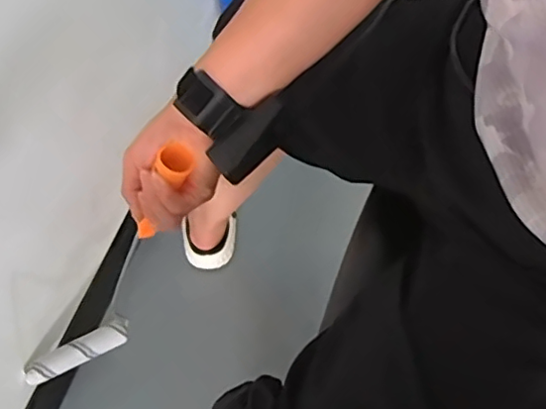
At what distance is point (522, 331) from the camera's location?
33.5cm

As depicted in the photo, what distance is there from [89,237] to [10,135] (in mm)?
255

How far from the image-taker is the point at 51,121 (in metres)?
0.773

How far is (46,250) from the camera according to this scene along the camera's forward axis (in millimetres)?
803

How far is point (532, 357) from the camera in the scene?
1.058 feet

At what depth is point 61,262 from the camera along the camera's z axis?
845 millimetres

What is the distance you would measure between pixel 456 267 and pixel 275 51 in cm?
20.3

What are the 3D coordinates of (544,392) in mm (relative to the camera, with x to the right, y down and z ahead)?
(145, 101, 314)

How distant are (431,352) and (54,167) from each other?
2.007 feet

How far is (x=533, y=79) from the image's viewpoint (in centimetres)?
25.3

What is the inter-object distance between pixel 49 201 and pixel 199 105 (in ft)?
1.401

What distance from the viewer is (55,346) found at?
86.2 cm

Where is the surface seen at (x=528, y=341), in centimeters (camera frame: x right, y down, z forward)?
(14.2, 7.7, 32.9)

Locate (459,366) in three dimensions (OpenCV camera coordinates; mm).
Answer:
(105, 93, 332)

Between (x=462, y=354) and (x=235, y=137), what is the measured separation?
22.5 cm

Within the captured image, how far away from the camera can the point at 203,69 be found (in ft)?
1.509

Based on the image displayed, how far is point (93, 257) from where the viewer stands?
951 mm

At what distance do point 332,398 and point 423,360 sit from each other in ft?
0.191
